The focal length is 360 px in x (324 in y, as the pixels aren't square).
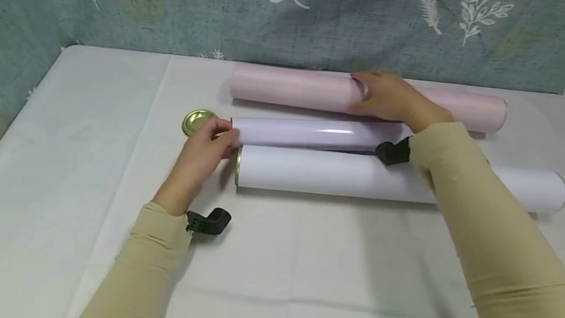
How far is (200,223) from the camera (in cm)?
45.3

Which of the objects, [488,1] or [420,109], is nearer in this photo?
[420,109]

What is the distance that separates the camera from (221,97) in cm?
61.8

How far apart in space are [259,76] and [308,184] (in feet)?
0.70

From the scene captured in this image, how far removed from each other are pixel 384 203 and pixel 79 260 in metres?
0.42

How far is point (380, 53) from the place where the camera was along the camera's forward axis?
0.63 metres

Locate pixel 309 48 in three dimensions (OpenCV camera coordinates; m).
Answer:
(0.048, -0.220, 0.633)

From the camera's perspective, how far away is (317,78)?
57.9 centimetres

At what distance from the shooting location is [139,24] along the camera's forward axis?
2.017 feet

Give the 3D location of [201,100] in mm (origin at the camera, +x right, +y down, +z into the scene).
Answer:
(-140, -111, 609)

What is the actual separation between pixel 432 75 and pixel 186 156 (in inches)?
18.77

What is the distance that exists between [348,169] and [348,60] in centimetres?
26.0

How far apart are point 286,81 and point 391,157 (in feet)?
0.70

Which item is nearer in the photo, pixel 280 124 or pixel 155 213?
pixel 155 213

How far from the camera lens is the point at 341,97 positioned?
0.57 m

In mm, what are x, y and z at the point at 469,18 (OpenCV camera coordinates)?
(296, -247, 573)

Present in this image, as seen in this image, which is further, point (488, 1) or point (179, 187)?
point (488, 1)

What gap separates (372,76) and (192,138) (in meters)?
0.28

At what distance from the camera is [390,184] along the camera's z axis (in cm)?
49.7

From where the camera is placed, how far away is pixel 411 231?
530 mm

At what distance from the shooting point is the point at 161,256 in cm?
41.2
